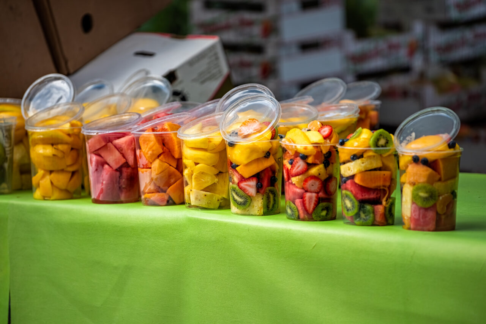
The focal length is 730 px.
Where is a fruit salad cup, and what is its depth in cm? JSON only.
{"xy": [310, 173], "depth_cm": 113.1}
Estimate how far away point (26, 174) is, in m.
1.59
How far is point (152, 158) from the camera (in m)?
1.30
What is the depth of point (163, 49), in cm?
187.1
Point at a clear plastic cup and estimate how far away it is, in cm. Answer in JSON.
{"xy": [429, 169], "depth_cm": 103.3}
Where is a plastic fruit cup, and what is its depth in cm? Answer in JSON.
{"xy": [205, 164], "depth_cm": 122.5}
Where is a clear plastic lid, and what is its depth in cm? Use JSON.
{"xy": [426, 128], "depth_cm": 107.4}
